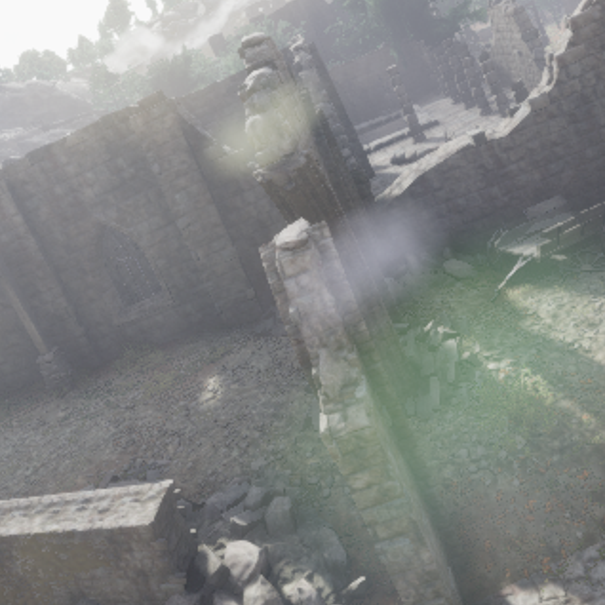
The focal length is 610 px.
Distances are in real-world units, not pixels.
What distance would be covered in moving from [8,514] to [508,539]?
8034 millimetres

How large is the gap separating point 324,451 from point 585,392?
16.2 feet

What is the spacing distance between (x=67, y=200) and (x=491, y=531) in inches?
571

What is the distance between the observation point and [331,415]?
776cm

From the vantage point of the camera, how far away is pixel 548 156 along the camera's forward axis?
17.0 m

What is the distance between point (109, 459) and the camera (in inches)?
586

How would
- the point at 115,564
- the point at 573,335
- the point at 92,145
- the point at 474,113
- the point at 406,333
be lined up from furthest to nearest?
the point at 474,113
the point at 92,145
the point at 406,333
the point at 573,335
the point at 115,564

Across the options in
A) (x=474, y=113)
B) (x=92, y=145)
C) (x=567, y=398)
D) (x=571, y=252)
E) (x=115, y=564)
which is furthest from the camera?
(x=474, y=113)

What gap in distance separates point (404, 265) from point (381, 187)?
8.02 m

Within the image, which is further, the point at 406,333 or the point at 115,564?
the point at 406,333

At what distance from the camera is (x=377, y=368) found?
28.0ft

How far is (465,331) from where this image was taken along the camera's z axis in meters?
14.2

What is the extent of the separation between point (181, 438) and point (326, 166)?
22.8 ft

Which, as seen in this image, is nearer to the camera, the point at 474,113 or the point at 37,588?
the point at 37,588

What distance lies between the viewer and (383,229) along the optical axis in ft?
58.2

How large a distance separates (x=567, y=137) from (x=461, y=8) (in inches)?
1188

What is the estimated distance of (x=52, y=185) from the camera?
18091mm

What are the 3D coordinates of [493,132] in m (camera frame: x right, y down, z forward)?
(5.65, -5.07, 17.26)

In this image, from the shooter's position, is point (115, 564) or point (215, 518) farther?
point (215, 518)

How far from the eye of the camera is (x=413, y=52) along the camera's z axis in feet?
140

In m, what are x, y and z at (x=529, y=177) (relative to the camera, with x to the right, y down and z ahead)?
(6.65, -3.71, 17.32)

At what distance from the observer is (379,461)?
7703 millimetres

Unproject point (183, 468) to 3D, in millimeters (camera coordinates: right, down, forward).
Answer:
(-2488, 3325, 13744)
